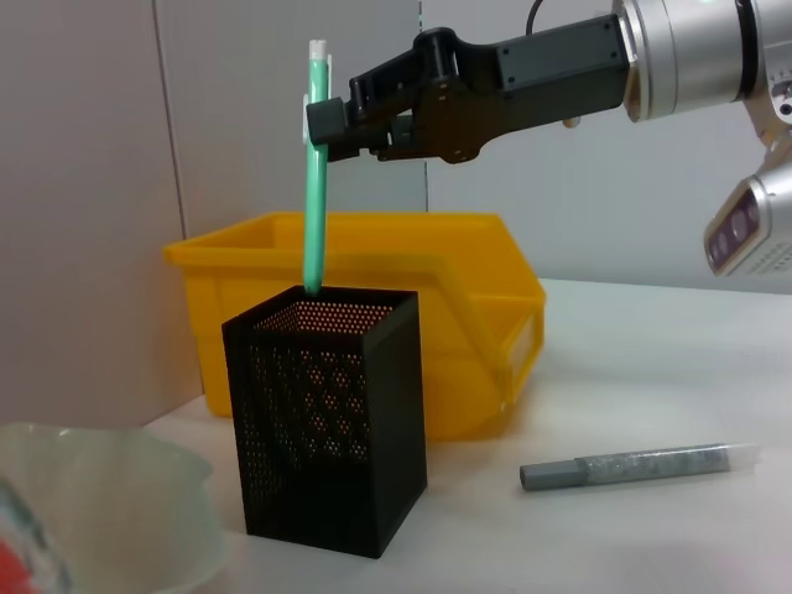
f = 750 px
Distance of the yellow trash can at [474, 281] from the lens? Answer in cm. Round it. The depth is 55 cm.
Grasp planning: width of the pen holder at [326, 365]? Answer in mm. Probably around 98 mm.
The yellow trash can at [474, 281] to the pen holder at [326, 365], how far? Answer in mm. Looks like 239 mm.
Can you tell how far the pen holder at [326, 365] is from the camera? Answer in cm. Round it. About 33 cm from the camera.
